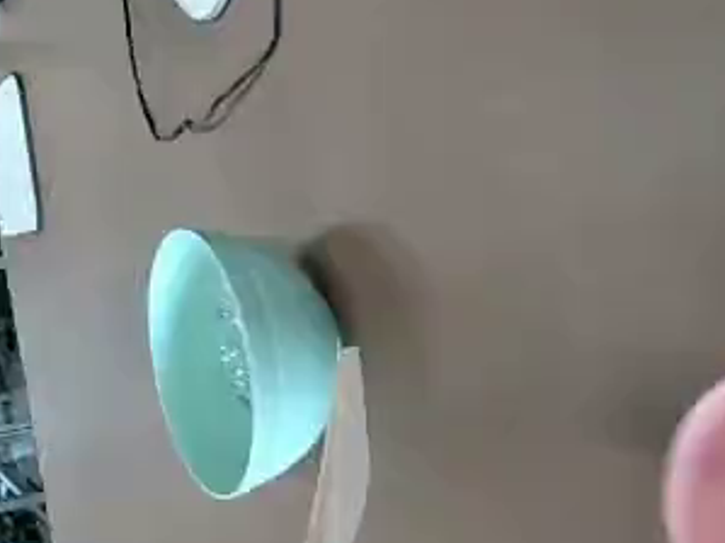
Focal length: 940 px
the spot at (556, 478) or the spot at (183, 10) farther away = the spot at (183, 10)
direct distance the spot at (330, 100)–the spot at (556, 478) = 30.9 cm
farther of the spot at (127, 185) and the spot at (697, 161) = the spot at (127, 185)
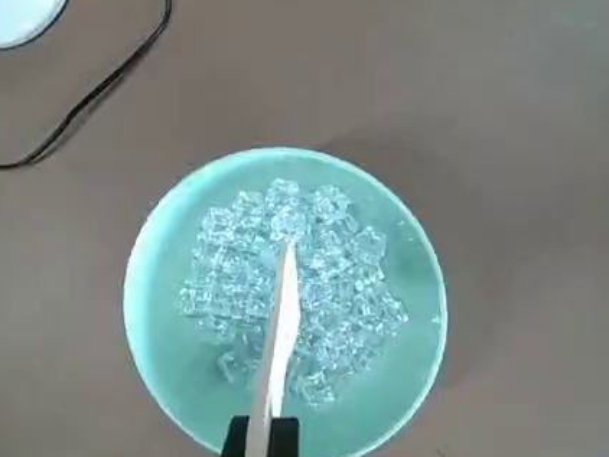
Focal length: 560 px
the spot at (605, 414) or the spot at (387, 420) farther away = the spot at (605, 414)
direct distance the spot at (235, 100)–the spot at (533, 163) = 22.4 cm
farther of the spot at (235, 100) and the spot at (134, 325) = the spot at (235, 100)
